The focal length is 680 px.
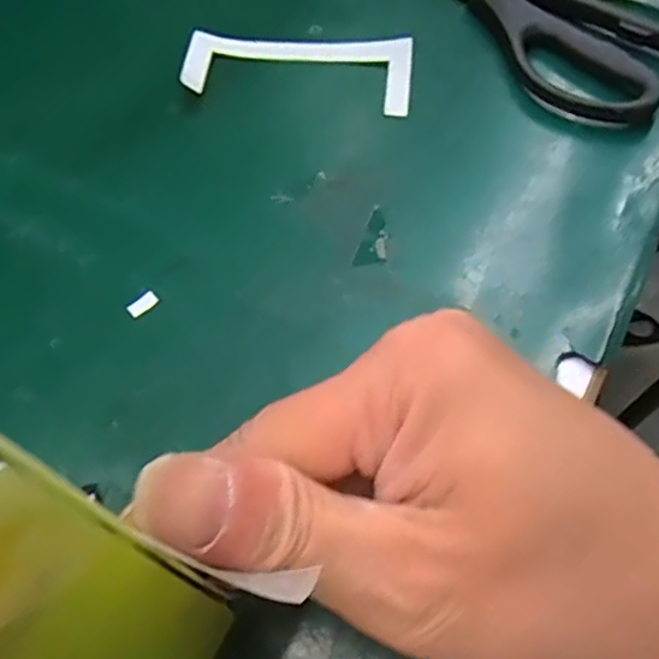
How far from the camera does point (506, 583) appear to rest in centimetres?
12.8

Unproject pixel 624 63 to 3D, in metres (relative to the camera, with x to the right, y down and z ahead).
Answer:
(0.121, -0.109, 0.279)

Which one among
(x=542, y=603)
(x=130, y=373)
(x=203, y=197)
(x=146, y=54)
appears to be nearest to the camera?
(x=542, y=603)

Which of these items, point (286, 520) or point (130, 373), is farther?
point (130, 373)

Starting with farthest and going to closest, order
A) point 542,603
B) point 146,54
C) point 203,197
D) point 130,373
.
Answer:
point 146,54, point 203,197, point 130,373, point 542,603

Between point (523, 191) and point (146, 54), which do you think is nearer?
point (523, 191)

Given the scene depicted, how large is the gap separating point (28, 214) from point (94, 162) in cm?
3.3

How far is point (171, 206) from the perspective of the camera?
0.26m

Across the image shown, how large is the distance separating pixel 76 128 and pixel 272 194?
91mm

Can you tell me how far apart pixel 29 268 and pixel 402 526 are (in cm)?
18.4

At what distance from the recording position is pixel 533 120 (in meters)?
0.29

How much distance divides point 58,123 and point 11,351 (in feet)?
0.36

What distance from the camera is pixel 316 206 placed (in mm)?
265

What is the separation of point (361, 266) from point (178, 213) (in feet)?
0.24

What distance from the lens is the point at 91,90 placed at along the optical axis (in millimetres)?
296

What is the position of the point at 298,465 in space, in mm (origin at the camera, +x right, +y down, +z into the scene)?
(-6, 29, 143)

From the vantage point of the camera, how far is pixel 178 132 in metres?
0.28

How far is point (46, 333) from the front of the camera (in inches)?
9.35

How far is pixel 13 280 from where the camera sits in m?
0.25

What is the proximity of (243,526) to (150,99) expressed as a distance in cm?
21.7

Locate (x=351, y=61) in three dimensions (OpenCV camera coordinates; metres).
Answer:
(0.010, -0.117, 0.298)

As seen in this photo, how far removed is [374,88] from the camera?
0.29 metres

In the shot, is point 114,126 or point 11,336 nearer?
point 11,336
